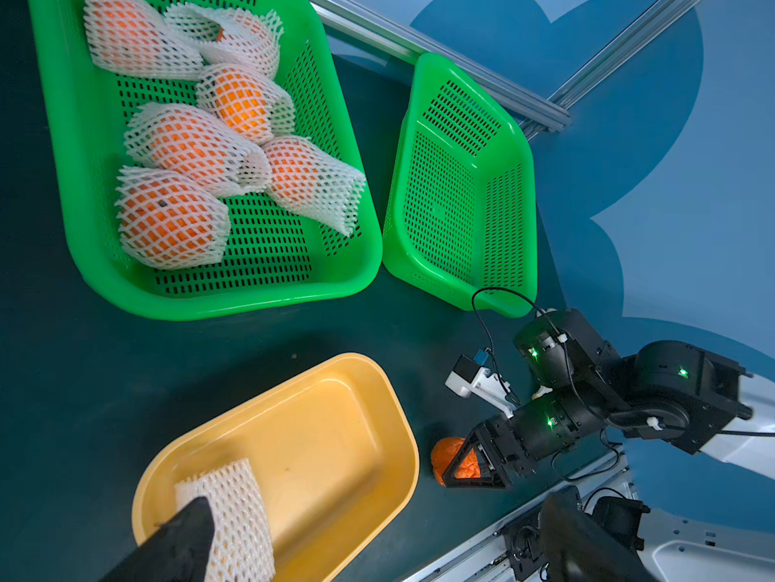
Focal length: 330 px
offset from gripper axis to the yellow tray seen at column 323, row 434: Left 6 cm / down 20 cm.
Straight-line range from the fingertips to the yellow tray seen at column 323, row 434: 30 cm.
